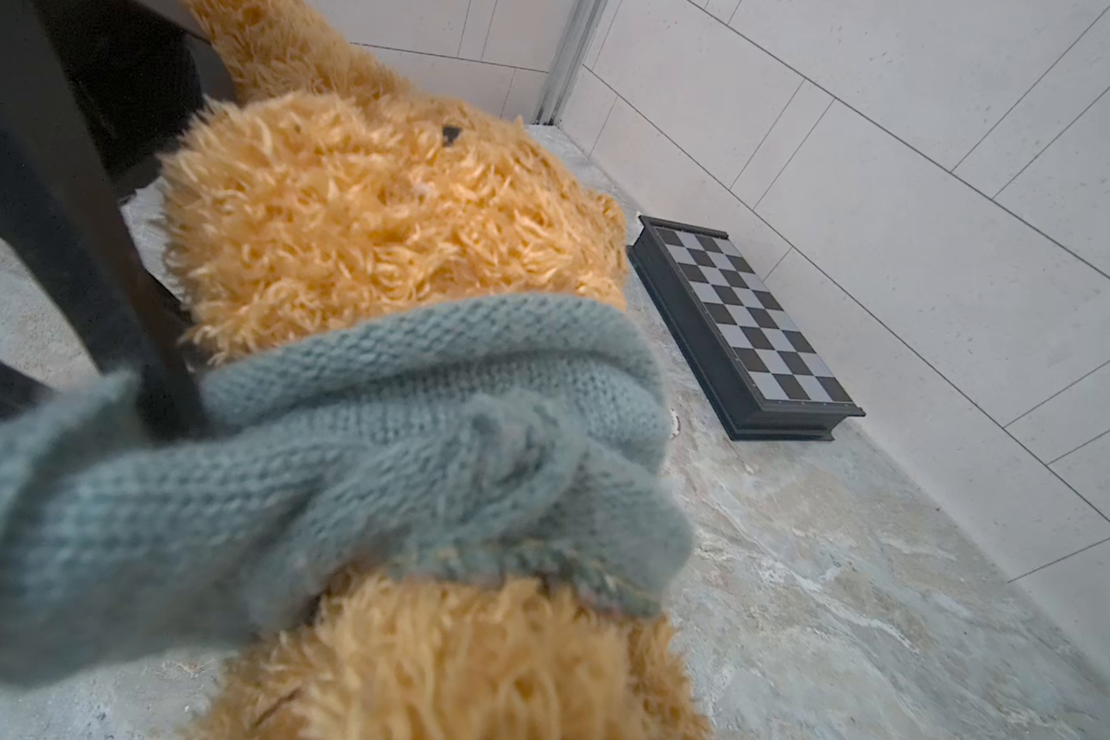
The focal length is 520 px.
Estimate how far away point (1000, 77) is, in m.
0.420
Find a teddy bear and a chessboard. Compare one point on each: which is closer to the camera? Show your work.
Teddy bear: at (466, 662), depth ≈ 6.0 cm
Chessboard: at (771, 387), depth ≈ 44.2 cm
Compare the depths: 6.0 < 44.2
Closer to the camera: teddy bear
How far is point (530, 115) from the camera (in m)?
0.801
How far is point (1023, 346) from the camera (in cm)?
43.6
